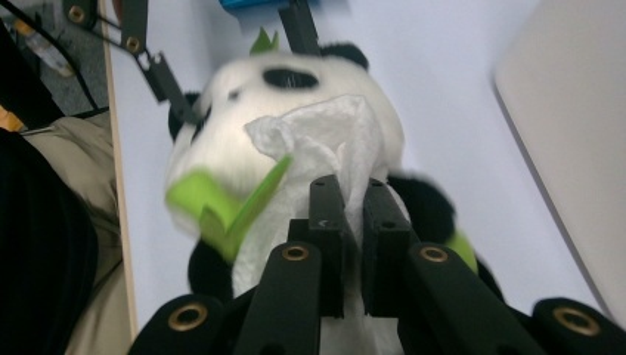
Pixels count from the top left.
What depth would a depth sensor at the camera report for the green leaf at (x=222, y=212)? 0.115 meters
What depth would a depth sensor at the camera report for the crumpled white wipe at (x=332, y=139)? 0.112 meters
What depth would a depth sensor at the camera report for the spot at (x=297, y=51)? 0.190 meters
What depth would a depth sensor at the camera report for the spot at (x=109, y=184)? 0.358 meters
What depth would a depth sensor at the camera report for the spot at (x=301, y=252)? 0.072 meters
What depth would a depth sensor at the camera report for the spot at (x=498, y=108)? 0.278 meters
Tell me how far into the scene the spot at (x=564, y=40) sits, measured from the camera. 0.204 meters
